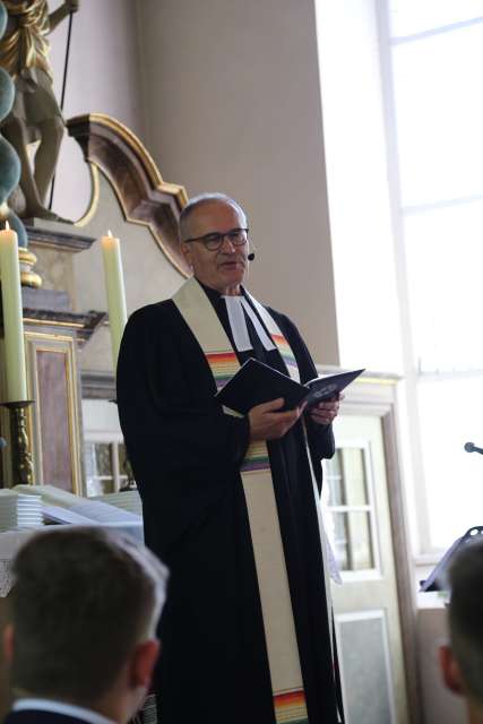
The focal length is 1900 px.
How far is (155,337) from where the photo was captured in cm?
545

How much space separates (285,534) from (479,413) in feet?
23.8

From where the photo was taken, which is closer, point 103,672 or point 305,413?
point 103,672

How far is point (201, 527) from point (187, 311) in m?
0.79

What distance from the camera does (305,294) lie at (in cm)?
1170

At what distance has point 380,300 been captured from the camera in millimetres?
12321

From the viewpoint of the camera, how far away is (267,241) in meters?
12.0

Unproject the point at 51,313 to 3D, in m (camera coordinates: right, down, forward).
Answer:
(-0.66, -0.17, 6.58)

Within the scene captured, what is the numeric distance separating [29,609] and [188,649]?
265 centimetres

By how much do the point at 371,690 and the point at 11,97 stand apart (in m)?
4.89

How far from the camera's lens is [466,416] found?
40.8ft

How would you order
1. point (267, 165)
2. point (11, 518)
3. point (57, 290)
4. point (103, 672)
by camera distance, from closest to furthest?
1. point (103, 672)
2. point (11, 518)
3. point (57, 290)
4. point (267, 165)

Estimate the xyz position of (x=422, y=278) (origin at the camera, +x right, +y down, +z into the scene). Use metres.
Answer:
(1.22, -0.56, 12.83)

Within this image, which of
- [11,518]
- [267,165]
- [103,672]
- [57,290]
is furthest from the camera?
[267,165]

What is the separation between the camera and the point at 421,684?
11.1m

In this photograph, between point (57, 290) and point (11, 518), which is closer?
point (11, 518)

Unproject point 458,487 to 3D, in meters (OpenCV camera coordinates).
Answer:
(1.41, 0.81, 12.37)

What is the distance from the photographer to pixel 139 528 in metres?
5.56

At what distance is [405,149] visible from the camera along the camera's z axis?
13.0m

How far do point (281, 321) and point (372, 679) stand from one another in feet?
17.1

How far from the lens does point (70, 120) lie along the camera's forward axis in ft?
31.1

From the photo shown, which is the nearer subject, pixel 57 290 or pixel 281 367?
pixel 281 367

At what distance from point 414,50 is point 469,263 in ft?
5.18
